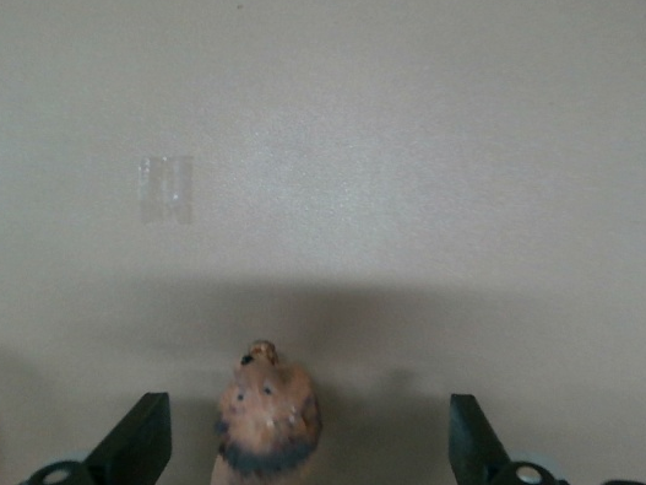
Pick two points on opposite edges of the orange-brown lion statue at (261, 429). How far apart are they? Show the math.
Real size ≈ 3.0 cm
Edges: (217, 424), (318, 436)
Size in pixels = sqrt((318 - 217)^2 + (436 - 424)^2) = 102 px
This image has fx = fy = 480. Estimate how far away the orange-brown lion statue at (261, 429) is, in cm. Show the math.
Distance = focal length * real size / size in pixels = 480 * 3.0 / 102 = 14.1 cm
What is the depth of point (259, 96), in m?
0.20
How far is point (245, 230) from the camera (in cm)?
20.4
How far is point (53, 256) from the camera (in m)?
0.20
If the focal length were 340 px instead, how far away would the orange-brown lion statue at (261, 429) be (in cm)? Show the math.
Distance = focal length * real size / size in pixels = 340 * 3.0 / 102 = 10.0 cm
